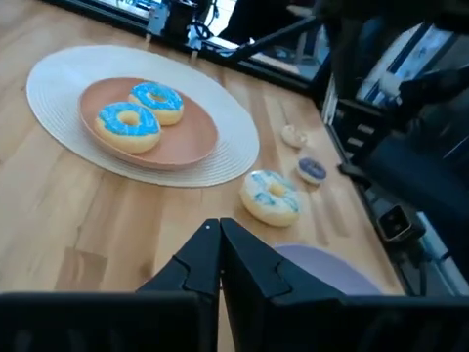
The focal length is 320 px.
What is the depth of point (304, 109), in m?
0.721
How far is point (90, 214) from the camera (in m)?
0.321
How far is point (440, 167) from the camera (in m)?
1.637
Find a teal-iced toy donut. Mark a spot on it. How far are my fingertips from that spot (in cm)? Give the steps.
Where the fingertips would meet: at (222, 234), depth ≈ 11.0 cm
Teal-iced toy donut: at (152, 94), depth ≈ 46.7 cm
Forward = object depth - fingertip depth = 46.7 - 11.0 = 35.7 cm
Right of the fingertips ≈ -6.9 cm
Down from the fingertips ≈ -14.4 cm
Total distance = sqrt(forward^2 + right^2 + down^2) = sqrt(35.7^2 + (-6.9)^2 + (-14.4)^2) = 39.1 cm
